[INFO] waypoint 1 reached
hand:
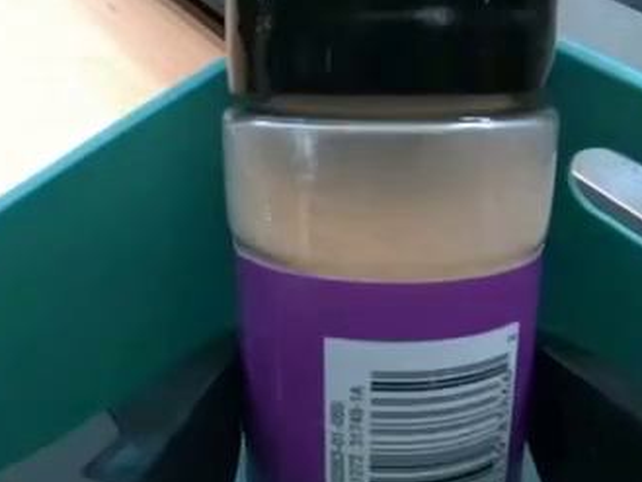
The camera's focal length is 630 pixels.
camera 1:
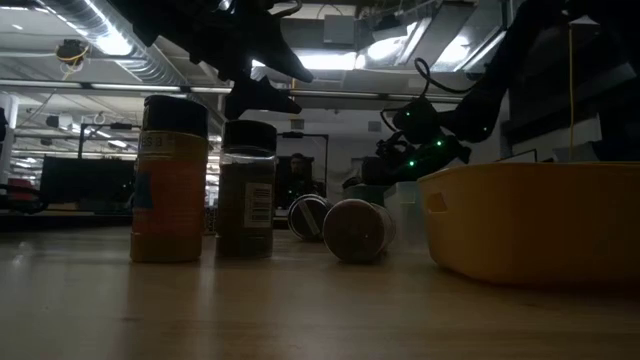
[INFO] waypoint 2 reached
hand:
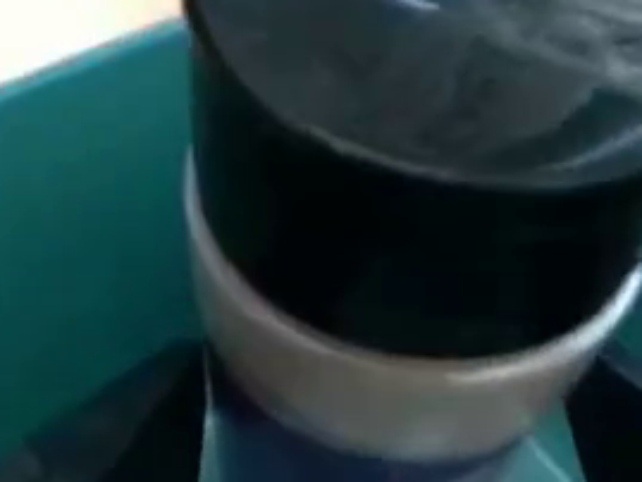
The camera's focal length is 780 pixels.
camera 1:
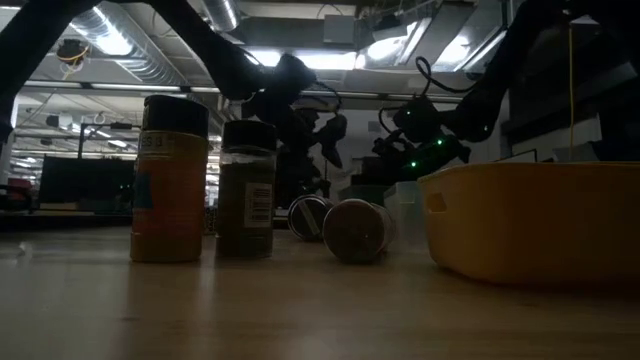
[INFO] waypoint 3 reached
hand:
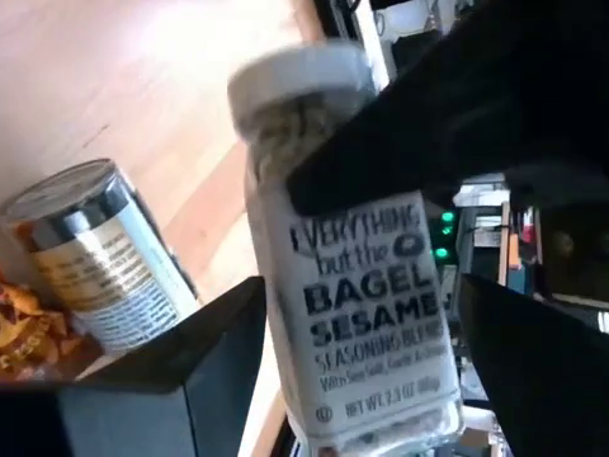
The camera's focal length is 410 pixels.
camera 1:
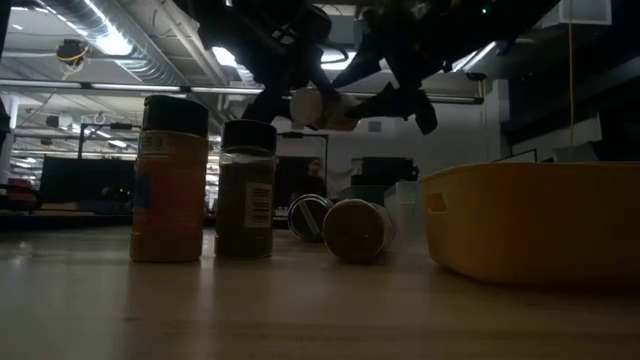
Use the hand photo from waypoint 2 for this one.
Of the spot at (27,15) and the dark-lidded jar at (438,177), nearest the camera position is the dark-lidded jar at (438,177).
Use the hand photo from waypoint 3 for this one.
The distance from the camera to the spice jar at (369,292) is 10 cm.
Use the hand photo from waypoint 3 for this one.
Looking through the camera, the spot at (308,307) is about 10 cm away.
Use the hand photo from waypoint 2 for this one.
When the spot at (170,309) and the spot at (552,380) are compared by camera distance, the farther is the spot at (170,309).
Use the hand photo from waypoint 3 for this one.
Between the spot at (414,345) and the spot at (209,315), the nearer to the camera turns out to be the spot at (209,315).
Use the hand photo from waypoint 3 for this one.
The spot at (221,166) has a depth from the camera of 34 cm.
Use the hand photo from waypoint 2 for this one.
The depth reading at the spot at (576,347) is 7 cm.
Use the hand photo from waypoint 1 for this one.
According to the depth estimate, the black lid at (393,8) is 7 cm from the camera.
